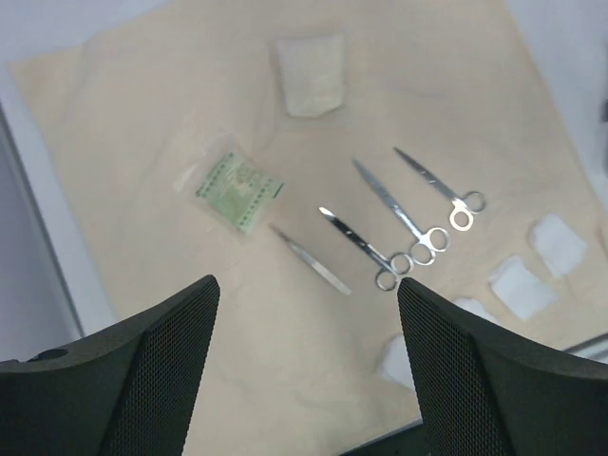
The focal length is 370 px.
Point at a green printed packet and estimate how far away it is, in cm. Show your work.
Location: (237, 189)
Opposite edges: (213, 166), (268, 210)
Size in pixels = sqrt((268 - 213)^2 + (210 - 166)^2) = 70 px
Actual size ≈ 8.7 cm
Depth = focal length * actual size / size in pixels = 370 * 8.7 / 70 = 46.0 cm
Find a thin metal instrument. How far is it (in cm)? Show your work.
Location: (294, 246)
Opposite edges: (270, 225), (349, 294)
Size in pixels = sqrt((349 - 270)^2 + (294 - 225)^2) = 105 px
Actual size ≈ 12.9 cm
Depth = focal length * actual size / size in pixels = 370 * 12.9 / 105 = 45.5 cm
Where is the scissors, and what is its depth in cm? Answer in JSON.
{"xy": [461, 208], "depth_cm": 46.3}
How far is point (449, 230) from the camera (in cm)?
46.3
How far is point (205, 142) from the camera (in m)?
0.462
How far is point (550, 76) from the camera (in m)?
0.469
